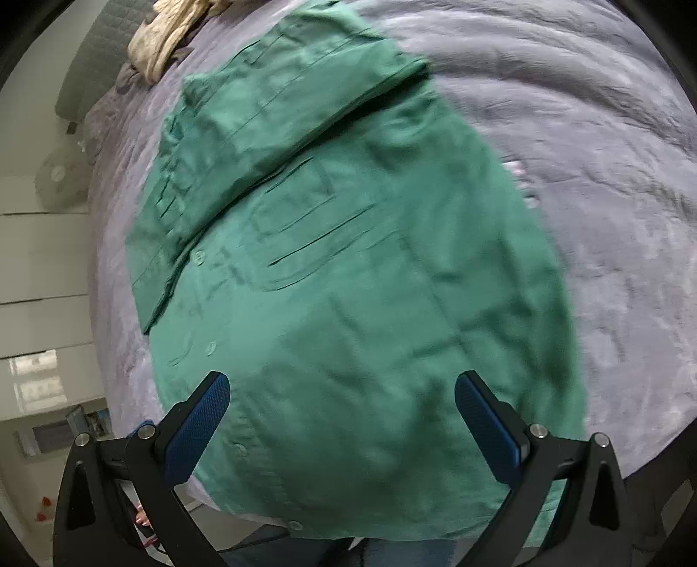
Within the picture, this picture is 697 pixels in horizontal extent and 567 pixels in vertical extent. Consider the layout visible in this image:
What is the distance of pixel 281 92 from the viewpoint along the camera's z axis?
0.643 feet

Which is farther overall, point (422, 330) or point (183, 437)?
point (422, 330)

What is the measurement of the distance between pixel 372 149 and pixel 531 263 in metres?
0.124

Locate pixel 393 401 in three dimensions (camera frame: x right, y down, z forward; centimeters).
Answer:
(2.8, 5.7, 13.5)

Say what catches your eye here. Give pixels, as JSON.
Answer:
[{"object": "crumpled beige cloth", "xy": [160, 39]}]

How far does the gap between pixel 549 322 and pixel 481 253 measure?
0.050 m

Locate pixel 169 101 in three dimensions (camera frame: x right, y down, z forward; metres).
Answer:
(-0.371, -0.417, 0.369)

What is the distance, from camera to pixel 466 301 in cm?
12.3

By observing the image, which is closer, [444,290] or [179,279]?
[444,290]

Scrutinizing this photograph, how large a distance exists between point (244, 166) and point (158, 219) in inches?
9.00

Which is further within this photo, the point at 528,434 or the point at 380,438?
the point at 380,438

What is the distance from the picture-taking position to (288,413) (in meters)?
0.170

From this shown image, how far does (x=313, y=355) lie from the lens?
0.159 m

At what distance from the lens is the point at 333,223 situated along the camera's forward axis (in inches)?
7.07

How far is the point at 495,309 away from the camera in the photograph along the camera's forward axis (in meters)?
0.116

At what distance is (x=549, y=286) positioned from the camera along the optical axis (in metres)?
0.101

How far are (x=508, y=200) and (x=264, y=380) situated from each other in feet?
0.623

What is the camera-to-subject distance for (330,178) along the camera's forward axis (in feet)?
0.598
